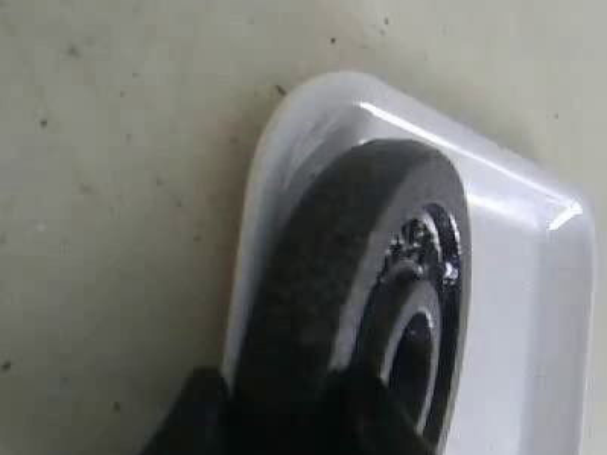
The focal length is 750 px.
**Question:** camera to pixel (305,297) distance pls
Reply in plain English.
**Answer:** The z-distance from the camera to pixel (305,297) is 108 millimeters.

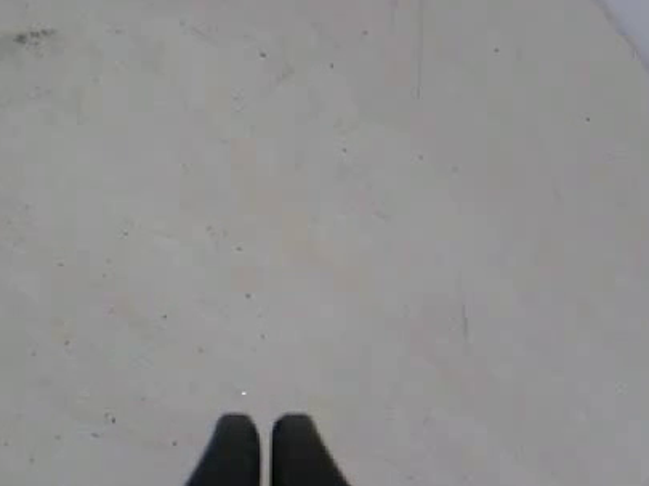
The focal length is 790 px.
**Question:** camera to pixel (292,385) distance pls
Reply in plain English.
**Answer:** The z-distance from the camera to pixel (292,385) is 298 millimeters.

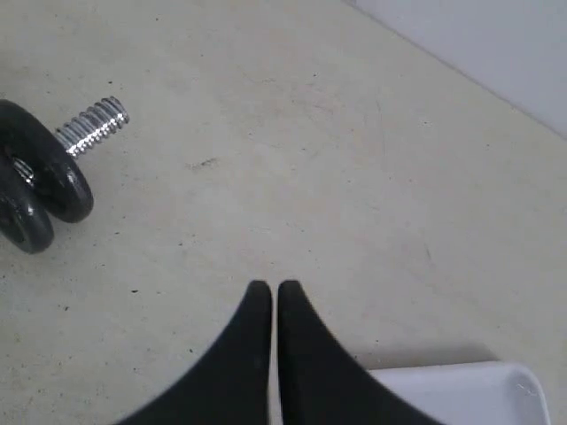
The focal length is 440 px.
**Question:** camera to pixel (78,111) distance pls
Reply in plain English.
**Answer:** The z-distance from the camera to pixel (78,111) is 360 millimeters.

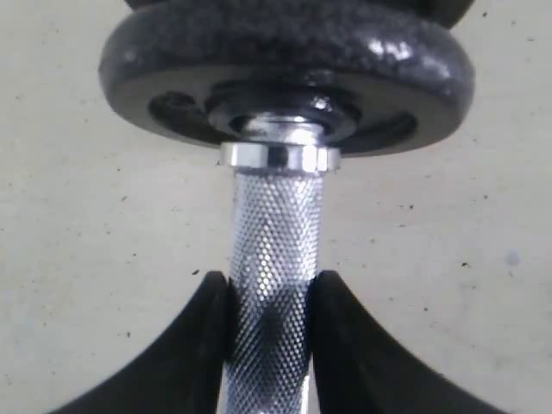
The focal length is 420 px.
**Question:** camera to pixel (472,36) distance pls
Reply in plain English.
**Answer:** The z-distance from the camera to pixel (472,36) is 132 millimeters.

